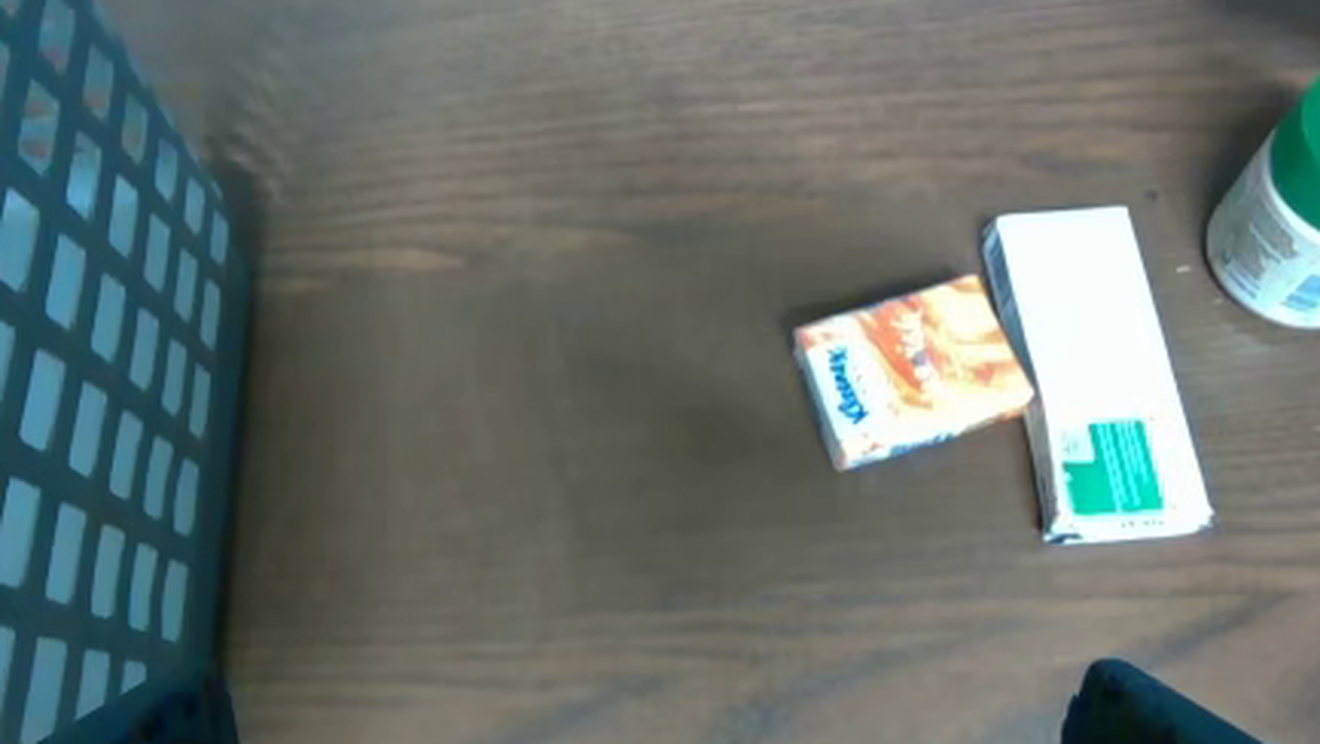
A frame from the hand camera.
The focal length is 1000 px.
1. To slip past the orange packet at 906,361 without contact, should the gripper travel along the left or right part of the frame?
left
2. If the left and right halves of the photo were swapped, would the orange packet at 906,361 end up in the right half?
no
